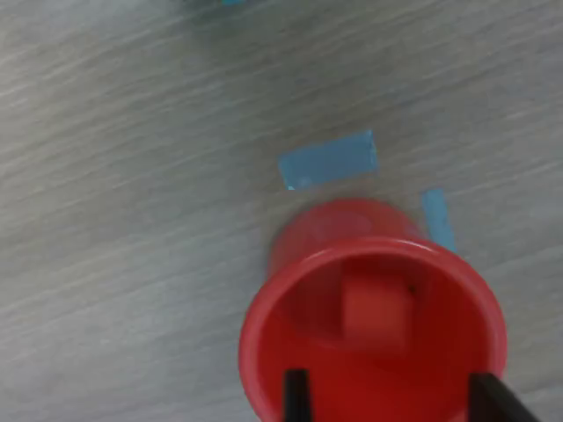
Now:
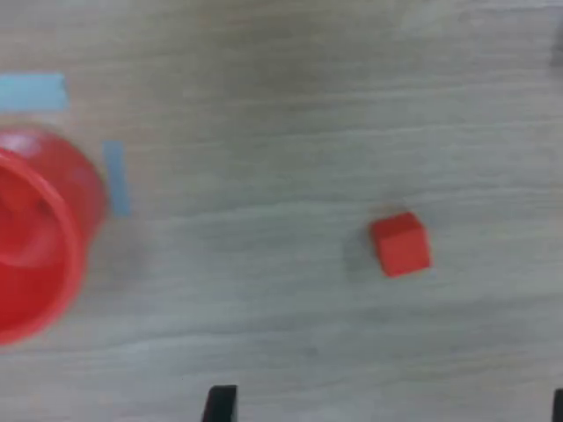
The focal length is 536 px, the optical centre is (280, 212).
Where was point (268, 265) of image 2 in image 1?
out of view
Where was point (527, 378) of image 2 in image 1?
out of view
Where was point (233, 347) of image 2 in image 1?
out of view
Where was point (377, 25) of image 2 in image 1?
out of view
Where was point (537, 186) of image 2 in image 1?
out of view
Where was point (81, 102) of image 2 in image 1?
[393, 155]
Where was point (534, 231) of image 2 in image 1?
out of view
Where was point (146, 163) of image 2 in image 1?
[470, 205]
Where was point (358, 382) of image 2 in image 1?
out of view
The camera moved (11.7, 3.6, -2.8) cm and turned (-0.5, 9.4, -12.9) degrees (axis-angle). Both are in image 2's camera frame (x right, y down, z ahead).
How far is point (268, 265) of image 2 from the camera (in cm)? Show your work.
Same point in image 1: out of view, so can't triangulate
Depth by eye ≈ 31.7 cm
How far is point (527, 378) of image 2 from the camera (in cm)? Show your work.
Same point in image 1: out of view, so can't triangulate
Depth by eye ≈ 36.1 cm
